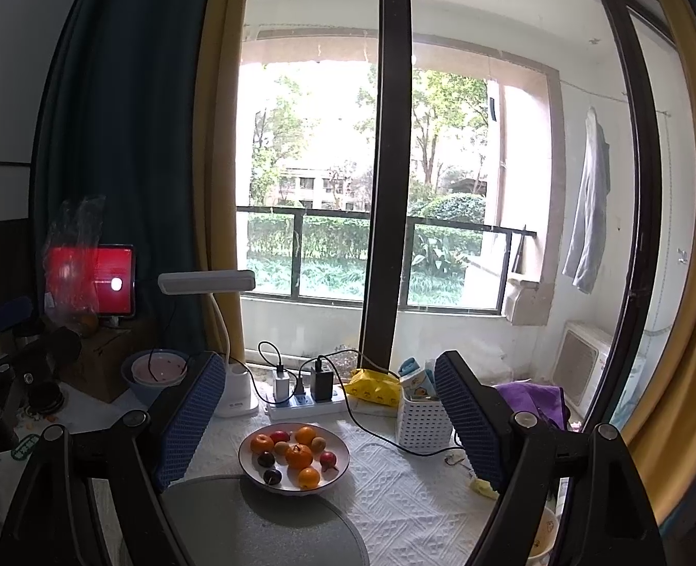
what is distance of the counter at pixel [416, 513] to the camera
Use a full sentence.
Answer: From the lens, the counter at pixel [416, 513] is about 36.6 centimetres away.
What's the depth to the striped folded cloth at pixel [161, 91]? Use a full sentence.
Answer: I can't find the striped folded cloth in this picture.
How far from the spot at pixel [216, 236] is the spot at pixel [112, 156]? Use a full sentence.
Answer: Taking depth into account, the spot at pixel [112, 156] and the spot at pixel [216, 236] are 36.4 centimetres apart.
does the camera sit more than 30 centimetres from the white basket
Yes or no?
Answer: Yes.
